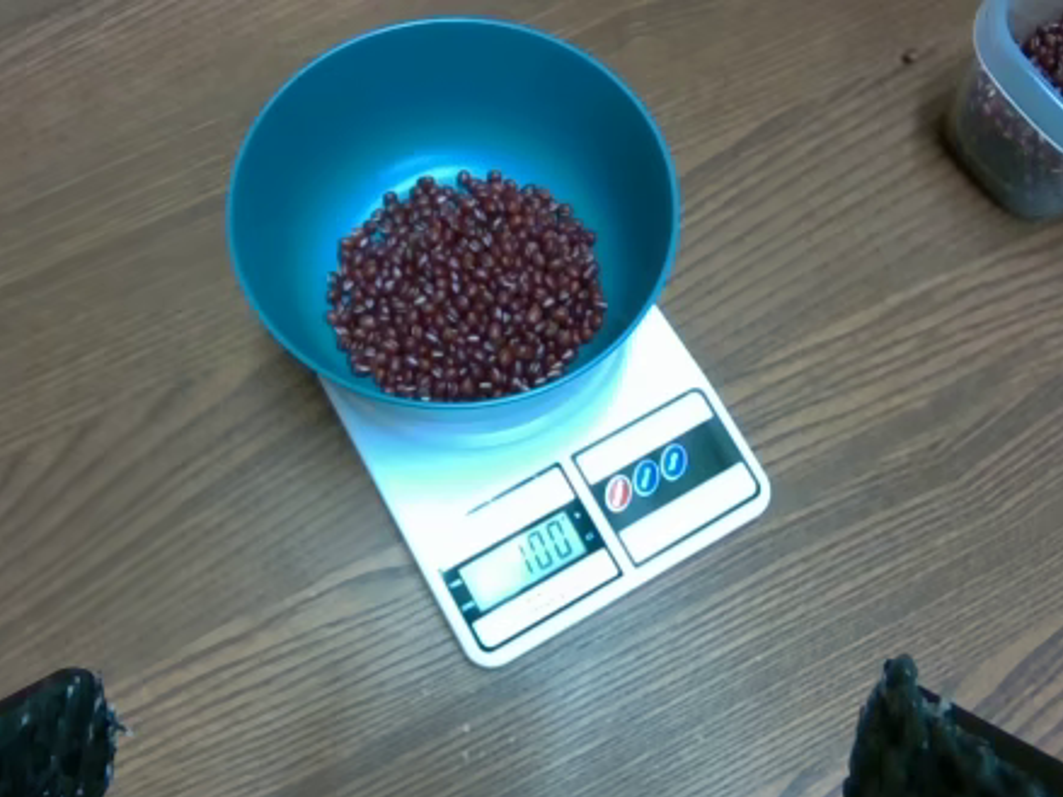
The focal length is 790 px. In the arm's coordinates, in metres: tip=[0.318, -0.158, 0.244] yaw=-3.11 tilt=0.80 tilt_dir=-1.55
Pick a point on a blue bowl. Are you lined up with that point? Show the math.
Blue bowl: at (451, 95)
Going straight down, the gripper lands at: (486, 719)
Error right in the image ~ -0.017 m
Error up in the image ~ 0.256 m
Image right, in the arm's axes = (cos(yaw), sin(yaw)) = (cos(-3.11), sin(-3.11)) = (-1.000, -0.032)
Image up, in the arm's axes = (-sin(yaw), cos(yaw)) = (0.032, -1.000)
Move = error right * image right + error up * image up = -0.017 * (-1.000, -0.032) + 0.256 * (0.032, -1.000) = (0.025, -0.255) m
Target = tip + move = (0.318, -0.158) + (0.025, -0.255) = (0.343, -0.413) m
Length of the move = sqrt(0.025**2 + (-0.255)**2) = 0.256 m
Lined up (within 0.02 m)? 0.256 >= 0.02, so no
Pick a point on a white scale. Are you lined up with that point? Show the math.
White scale: at (558, 495)
Going straight down, the gripper lands at: (486, 719)
Error right in the image ~ 0.030 m
Error up in the image ~ 0.092 m
Image right, in the arm's axes = (cos(yaw), sin(yaw)) = (cos(-3.11), sin(-3.11)) = (-1.000, -0.032)
Image up, in the arm's axes = (-sin(yaw), cos(yaw)) = (0.032, -1.000)
Move = error right * image right + error up * image up = 0.030 * (-1.000, -0.032) + 0.092 * (0.032, -1.000) = (-0.027, -0.093) m
Target = tip + move = (0.318, -0.158) + (-0.027, -0.093) = (0.291, -0.251) m
Length of the move = sqrt((-0.027)**2 + (-0.093)**2) = 0.097 m
Lined up (within 0.02 m)? 0.097 >= 0.02, so no
